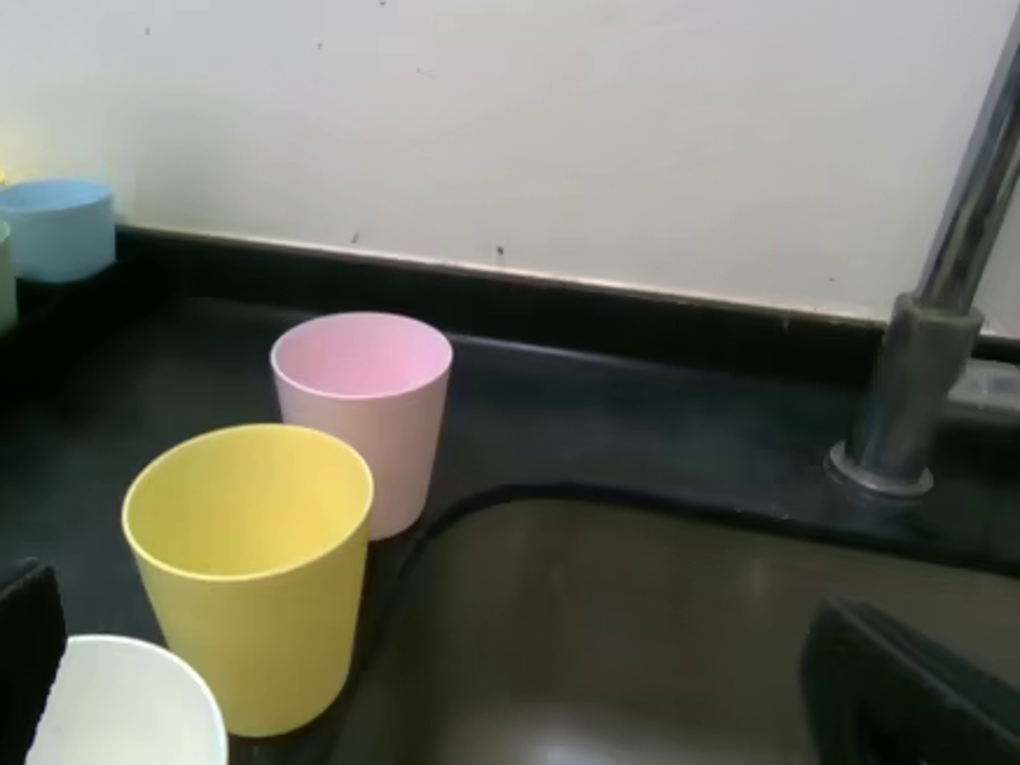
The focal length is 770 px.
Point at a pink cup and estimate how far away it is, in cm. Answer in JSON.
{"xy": [359, 359], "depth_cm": 36.2}
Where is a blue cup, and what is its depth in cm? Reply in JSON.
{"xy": [26, 202], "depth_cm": 51.3}
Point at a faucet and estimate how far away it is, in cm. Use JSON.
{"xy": [927, 368], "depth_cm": 34.9}
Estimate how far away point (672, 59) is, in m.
0.427
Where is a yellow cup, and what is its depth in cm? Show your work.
Position in the image: (251, 504)
Endpoints: (220, 431), (324, 706)
Size in the image = sqrt((324 - 220)^2 + (706 - 431)^2) = 294 px
True size: about 10.1 cm
Depth = focal length * true size / size in the image = 770 * 10.1 / 294 = 26.5 cm
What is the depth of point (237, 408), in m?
0.435
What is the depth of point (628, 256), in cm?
48.2
